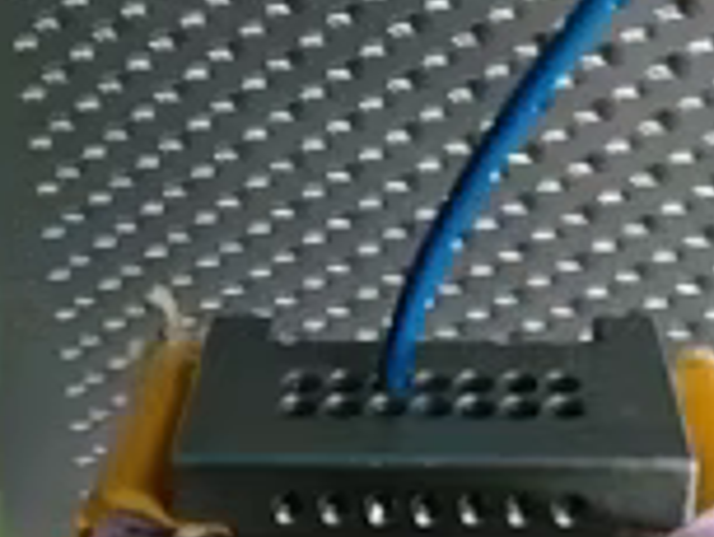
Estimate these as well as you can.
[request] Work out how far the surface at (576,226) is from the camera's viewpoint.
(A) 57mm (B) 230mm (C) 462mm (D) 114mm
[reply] (C)
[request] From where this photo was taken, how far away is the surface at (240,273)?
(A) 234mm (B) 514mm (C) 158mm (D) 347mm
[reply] (B)
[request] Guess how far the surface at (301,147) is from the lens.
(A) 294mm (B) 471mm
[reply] (B)
